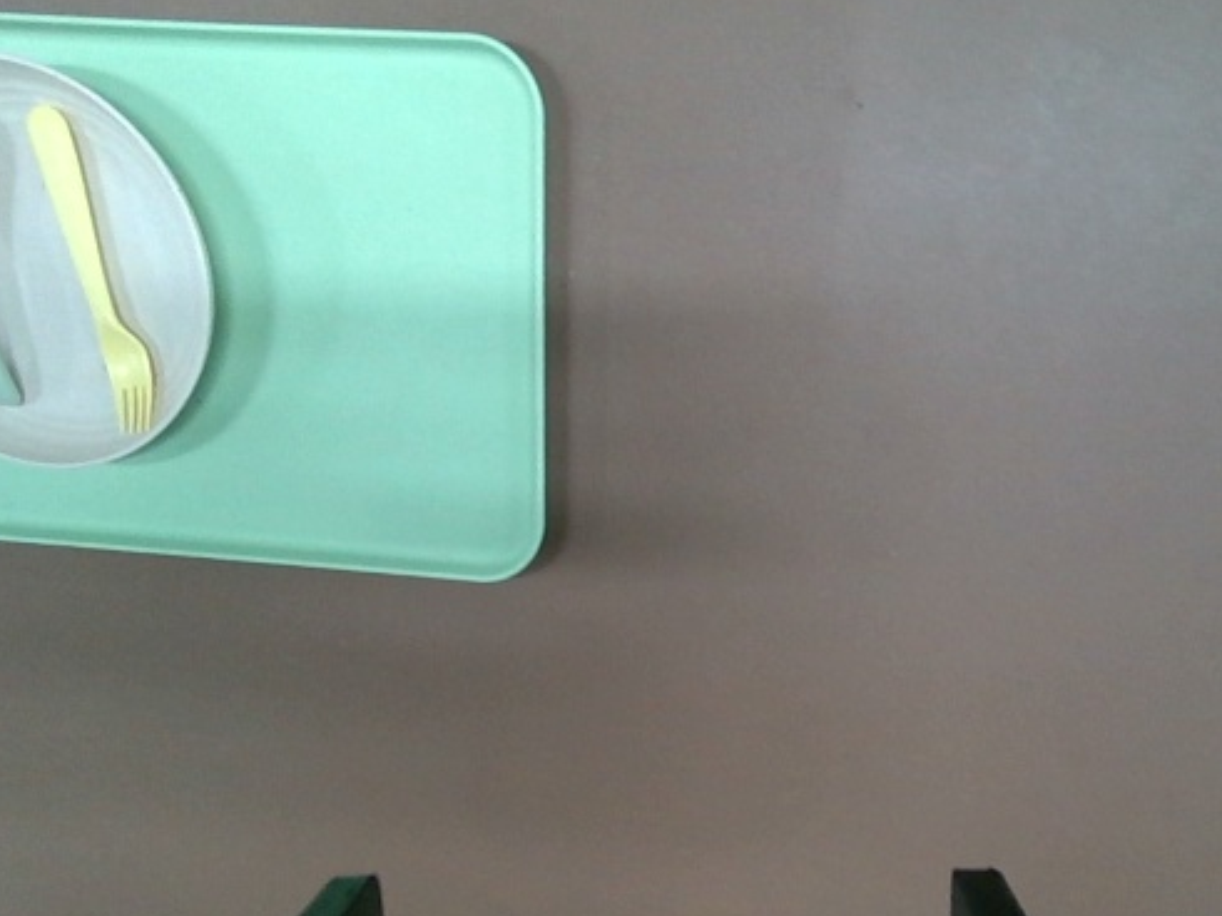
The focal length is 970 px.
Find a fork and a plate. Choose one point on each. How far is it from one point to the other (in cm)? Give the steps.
Fork: pixel (125, 357), depth: about 49.5 cm
Plate: pixel (65, 426), depth: about 51.6 cm
Gap across the image: about 5.7 cm
Depth gap = 51.6 - 49.5 = 2.1 cm
Total distance = sqrt(gap across the image^2 + depth gap^2) = sqrt(5.7^2 + 2.1^2) = 6.1 cm
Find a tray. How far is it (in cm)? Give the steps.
Position in the image: (359, 431)
Opposite edges: (224, 555), (248, 26)
Apparent size = sqrt((248 - 224)^2 + (555 - 26)^2) = 530 px
Real size: about 27.0 cm
Depth = focal length * real size / apparent size = 970 * 27.0 / 530 = 49.4 cm
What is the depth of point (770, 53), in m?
0.433
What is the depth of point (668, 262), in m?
0.465
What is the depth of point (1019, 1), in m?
0.417
